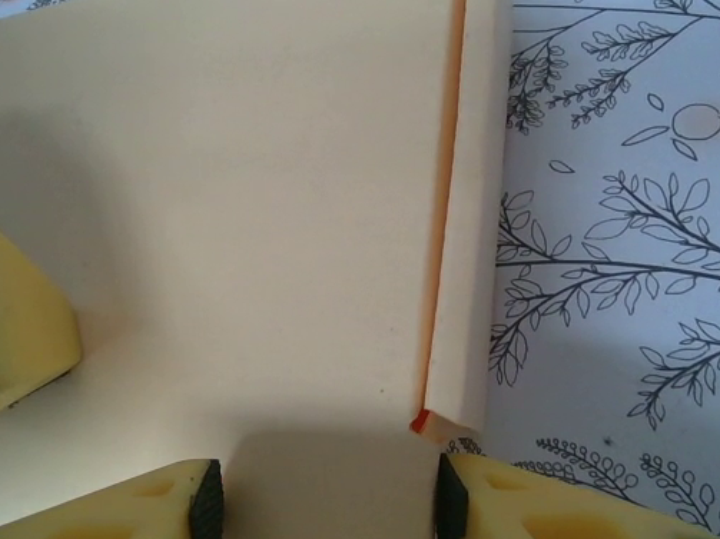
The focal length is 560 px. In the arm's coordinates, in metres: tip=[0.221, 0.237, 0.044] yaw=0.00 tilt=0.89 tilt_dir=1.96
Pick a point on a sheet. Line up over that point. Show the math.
Sheet: at (219, 186)
Where the gripper would land: (329, 484)
Offset right in the picture ≈ -0.022 m
Offset up in the picture ≈ 0.060 m
Picture right, in the arm's axes = (cos(yaw), sin(yaw)) = (cos(0.00), sin(0.00)) = (1.000, 0.000)
Picture up, in the arm's axes = (-sin(yaw), cos(yaw)) = (0.000, 1.000)
Move = offset right × picture right + offset up × picture up = -0.022 × (1.000, 0.000) + 0.060 × (0.000, 1.000) = (-0.022, 0.060) m
New position = tip + move = (0.221, 0.237) + (-0.022, 0.060) = (0.199, 0.297) m
Length of the move = √((-0.022)² + 0.060²) = 0.064 m
Lined up already (within 0.02 m)? 0.064 ≥ 0.02, so no
